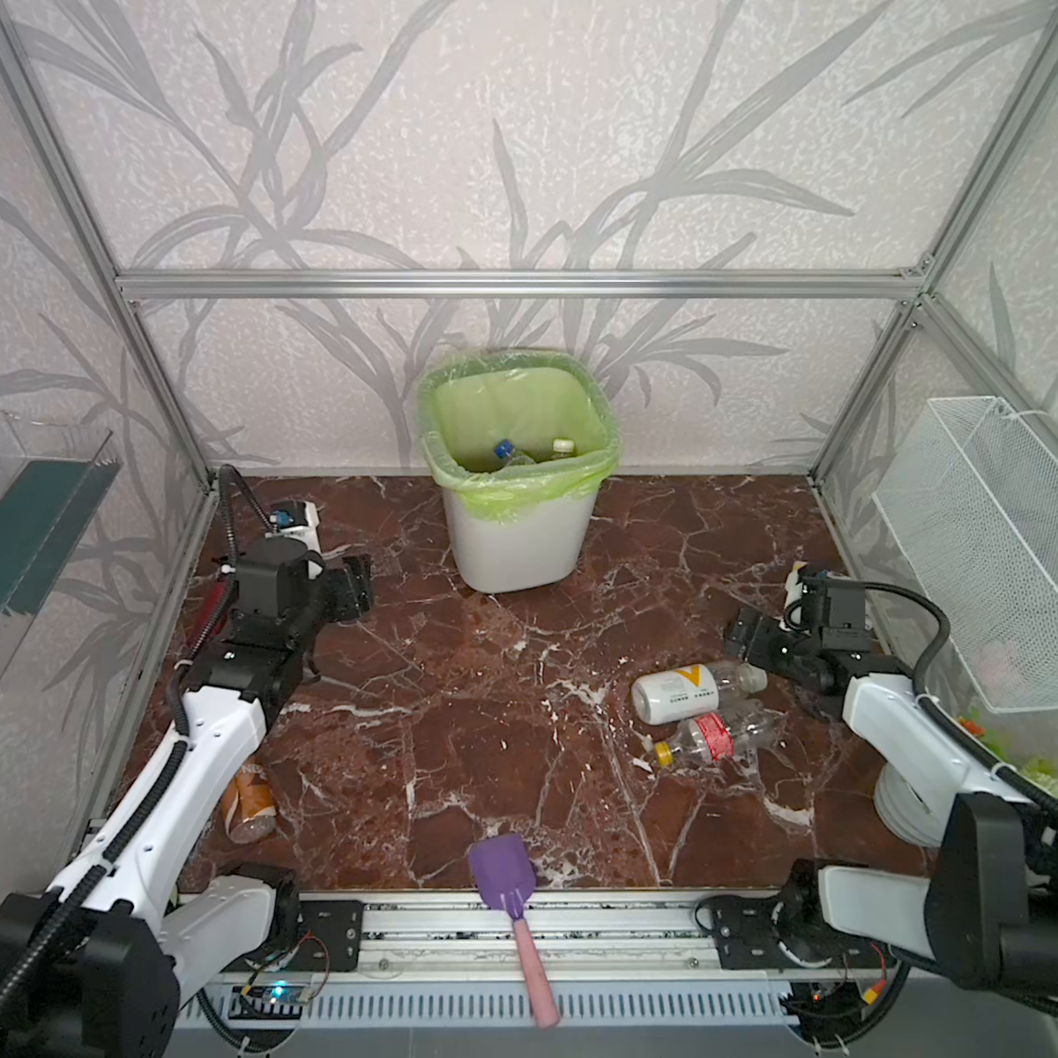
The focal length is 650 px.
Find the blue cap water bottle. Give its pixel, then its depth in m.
(507, 449), 1.060 m
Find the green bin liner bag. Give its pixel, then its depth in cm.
(510, 435), 108.1 cm
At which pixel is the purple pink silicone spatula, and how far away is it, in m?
(505, 872), 0.788 m
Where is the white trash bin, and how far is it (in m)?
(538, 547), 1.058 m
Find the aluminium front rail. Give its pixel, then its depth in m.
(411, 938), 0.765 m
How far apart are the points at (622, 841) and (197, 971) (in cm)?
50.5
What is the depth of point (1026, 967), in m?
0.41
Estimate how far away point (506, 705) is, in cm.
94.4
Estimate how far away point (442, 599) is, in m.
1.06
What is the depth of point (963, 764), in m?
0.48
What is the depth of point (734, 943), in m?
0.74
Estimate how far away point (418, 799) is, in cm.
85.8
